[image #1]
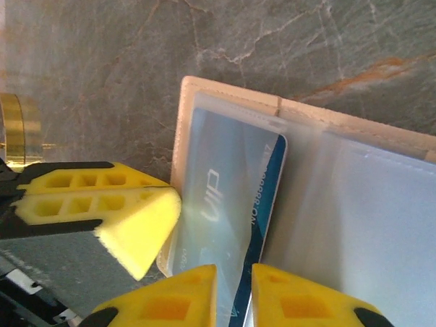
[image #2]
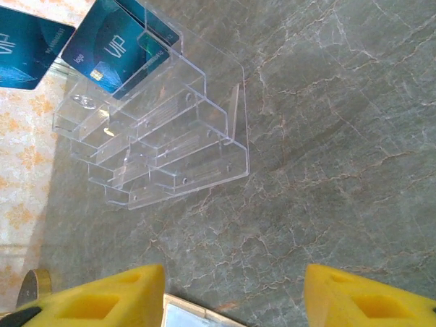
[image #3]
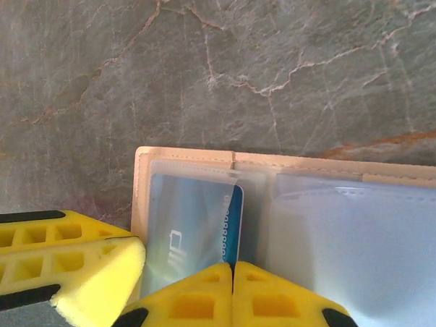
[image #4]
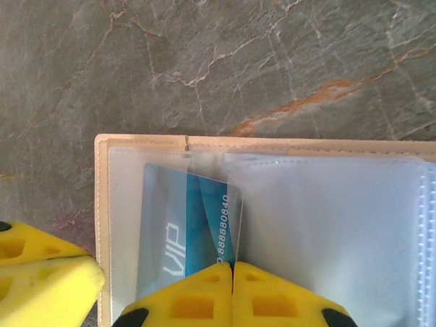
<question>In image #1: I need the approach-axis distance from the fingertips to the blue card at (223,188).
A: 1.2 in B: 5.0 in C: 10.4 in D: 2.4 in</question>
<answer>A</answer>
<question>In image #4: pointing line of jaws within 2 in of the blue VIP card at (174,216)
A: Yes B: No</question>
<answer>A</answer>
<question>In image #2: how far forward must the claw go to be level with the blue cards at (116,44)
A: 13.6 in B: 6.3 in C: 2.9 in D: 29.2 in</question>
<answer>B</answer>
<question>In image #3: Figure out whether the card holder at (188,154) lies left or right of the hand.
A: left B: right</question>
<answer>A</answer>
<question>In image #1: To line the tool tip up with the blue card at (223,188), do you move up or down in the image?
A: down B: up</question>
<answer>B</answer>
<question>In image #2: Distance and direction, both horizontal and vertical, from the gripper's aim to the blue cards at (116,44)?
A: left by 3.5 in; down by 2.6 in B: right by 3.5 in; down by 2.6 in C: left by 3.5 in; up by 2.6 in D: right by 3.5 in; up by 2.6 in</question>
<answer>C</answer>
